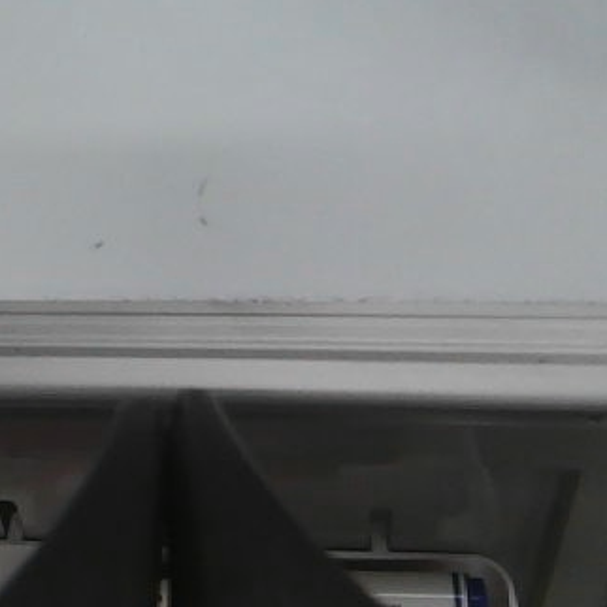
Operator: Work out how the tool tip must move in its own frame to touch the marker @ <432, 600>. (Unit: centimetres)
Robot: right: 8.5 centimeters; down: 14.8 centimeters; forward: 13.3 centimeters
